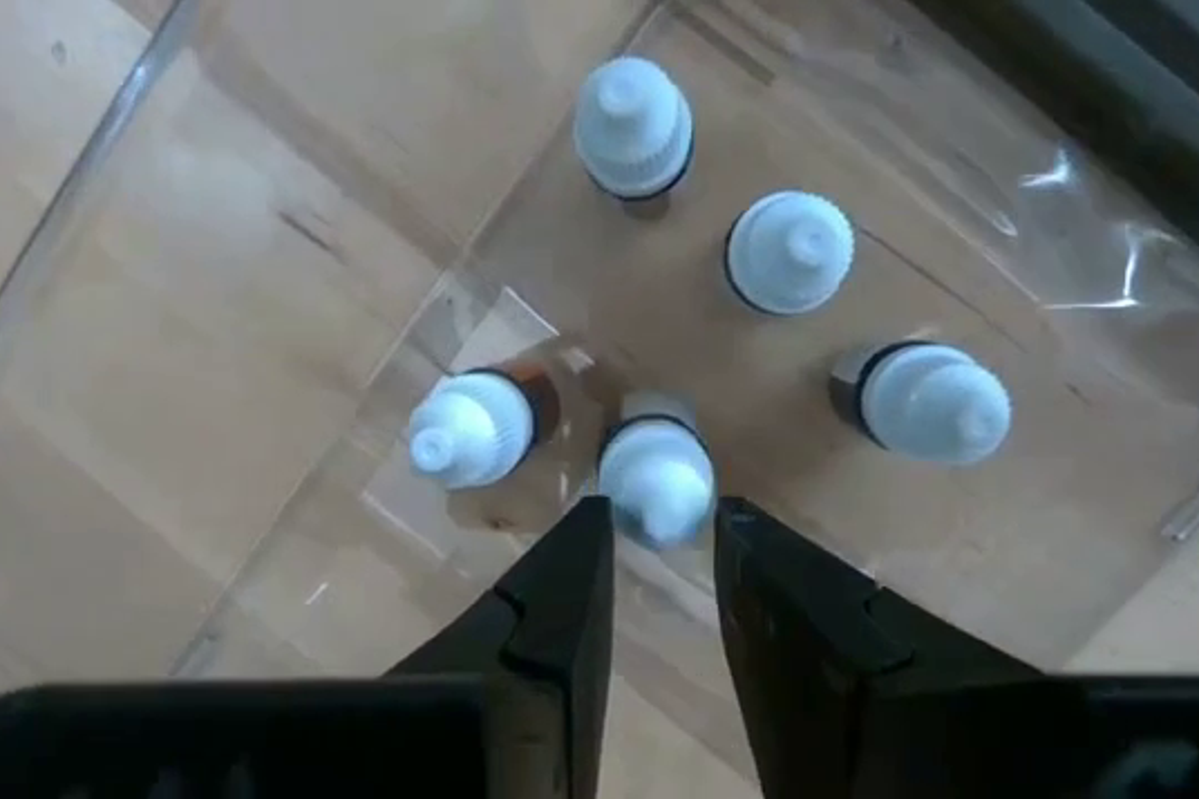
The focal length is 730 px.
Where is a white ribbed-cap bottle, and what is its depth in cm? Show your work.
Pixel: (656, 466)
Edges: (600, 471), (712, 471)
Apparent span = 712 - 600 = 112 px
Physical span ≈ 1.7 cm
Depth = focal length * physical span / apparent span = 730 * 1.7 / 112 = 11.1 cm
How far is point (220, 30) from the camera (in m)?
0.14
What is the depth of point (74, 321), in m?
0.16
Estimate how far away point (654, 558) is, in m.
0.15
